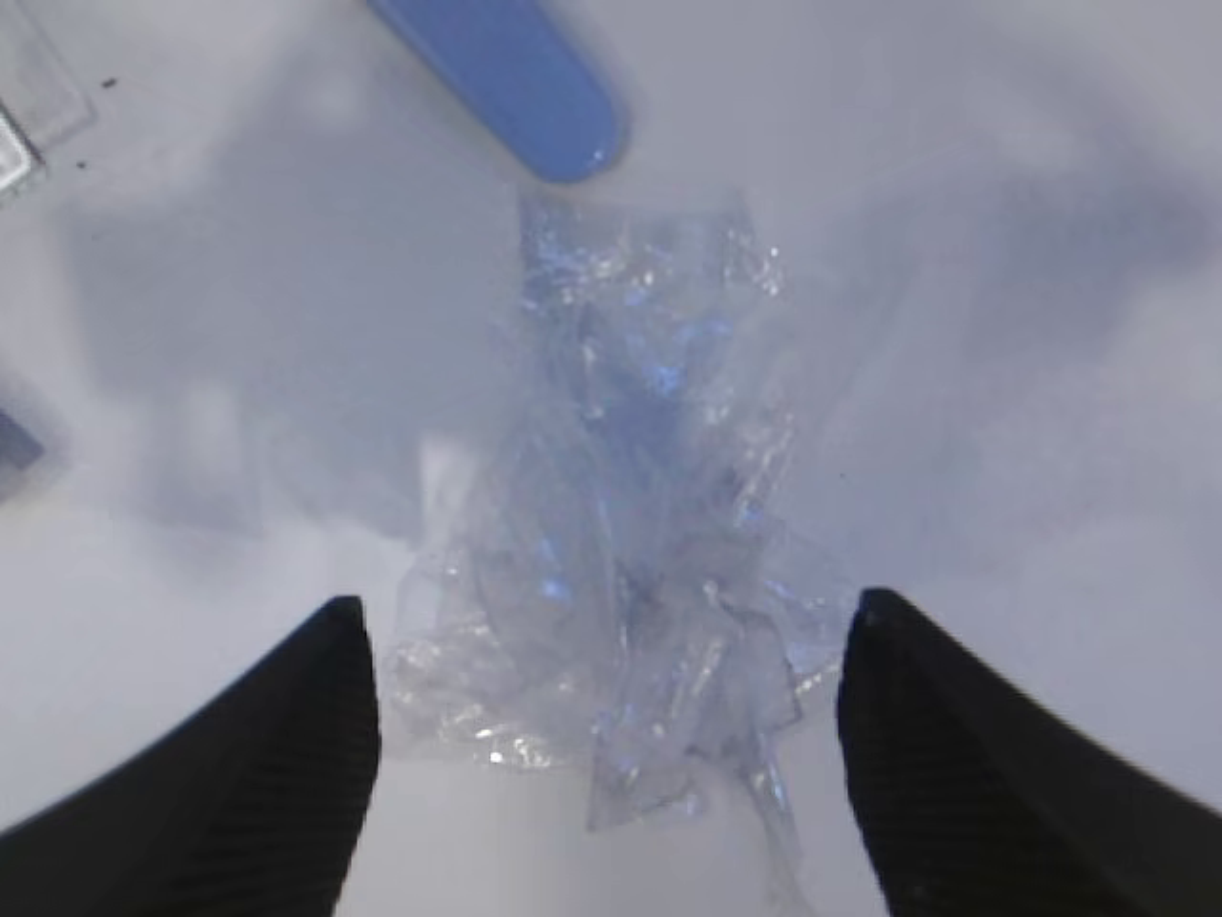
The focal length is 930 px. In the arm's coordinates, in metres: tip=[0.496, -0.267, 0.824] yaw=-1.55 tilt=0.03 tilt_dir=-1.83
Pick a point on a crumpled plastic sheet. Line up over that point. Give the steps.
Crumpled plastic sheet: at (629, 575)
Where the gripper would land: (595, 493)
Gap right in the image ≈ 0.006 m
Gap up in the image ≈ -0.015 m
Image right, in the arm's axes = (cos(yaw), sin(yaw)) = (cos(-1.55), sin(-1.55)) = (0.021, -1.000)
Image up, in the arm's axes = (-sin(yaw), cos(yaw)) = (1.000, 0.021)
Move = gap right × image right + gap up × image up = 0.006 × (0.021, -1.000) + (-0.015) × (1.000, 0.021) = (-0.015, -0.006) m
Goal = tip + move = (0.496, -0.267) + (-0.015, -0.006) = (0.481, -0.273) m
Length of the move = √((-0.015)² + (-0.006)²) = 0.016 m
Lined up before the move (within 0.02 m)? 0.016 < 0.02, so yes
